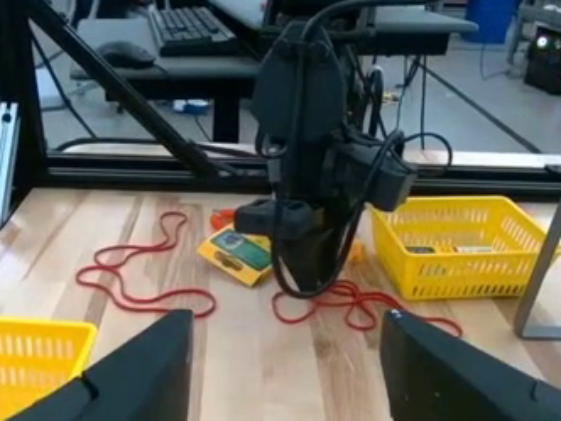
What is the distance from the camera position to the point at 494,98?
4.374m

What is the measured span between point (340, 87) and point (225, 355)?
0.219 m

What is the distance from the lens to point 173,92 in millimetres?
998

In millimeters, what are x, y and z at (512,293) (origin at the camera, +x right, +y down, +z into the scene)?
(216, 78, 528)

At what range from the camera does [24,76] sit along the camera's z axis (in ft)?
1.989

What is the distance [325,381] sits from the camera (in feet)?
1.348

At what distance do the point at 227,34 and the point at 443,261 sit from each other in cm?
78.4

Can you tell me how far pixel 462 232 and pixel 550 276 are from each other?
0.309ft

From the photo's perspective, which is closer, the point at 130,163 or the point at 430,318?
the point at 430,318

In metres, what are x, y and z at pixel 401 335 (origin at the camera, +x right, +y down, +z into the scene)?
(0.020, 0.021, 0.095)

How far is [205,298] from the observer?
49.0 cm

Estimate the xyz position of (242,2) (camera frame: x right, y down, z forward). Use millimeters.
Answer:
(-87, -457, 1227)

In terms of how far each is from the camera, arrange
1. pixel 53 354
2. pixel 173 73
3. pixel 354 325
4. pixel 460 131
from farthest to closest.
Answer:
pixel 460 131 → pixel 173 73 → pixel 354 325 → pixel 53 354

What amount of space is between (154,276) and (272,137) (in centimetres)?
19.3

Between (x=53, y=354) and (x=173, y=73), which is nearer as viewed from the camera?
(x=53, y=354)

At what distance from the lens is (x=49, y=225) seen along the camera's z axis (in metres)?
0.586

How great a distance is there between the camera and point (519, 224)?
56.5 centimetres

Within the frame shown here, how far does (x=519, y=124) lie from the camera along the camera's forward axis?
12.573 ft

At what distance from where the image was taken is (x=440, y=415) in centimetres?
8.1

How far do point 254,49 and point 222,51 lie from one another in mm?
72

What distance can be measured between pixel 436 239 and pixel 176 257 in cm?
27.8

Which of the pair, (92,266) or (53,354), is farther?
(92,266)

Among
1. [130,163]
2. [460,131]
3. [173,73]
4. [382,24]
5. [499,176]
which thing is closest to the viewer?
[130,163]
